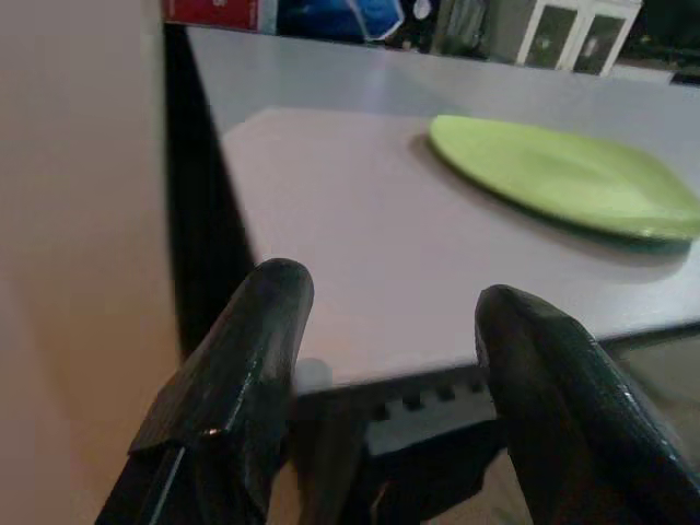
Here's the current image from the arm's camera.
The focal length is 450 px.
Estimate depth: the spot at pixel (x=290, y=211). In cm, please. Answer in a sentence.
I'd estimate 26.6 centimeters.
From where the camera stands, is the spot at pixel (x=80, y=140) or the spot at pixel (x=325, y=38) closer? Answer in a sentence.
The closer one is the spot at pixel (x=80, y=140).
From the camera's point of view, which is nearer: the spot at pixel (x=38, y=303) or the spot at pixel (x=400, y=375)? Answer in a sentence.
That's the spot at pixel (x=400, y=375).
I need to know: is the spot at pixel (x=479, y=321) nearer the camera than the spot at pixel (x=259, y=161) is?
Yep.
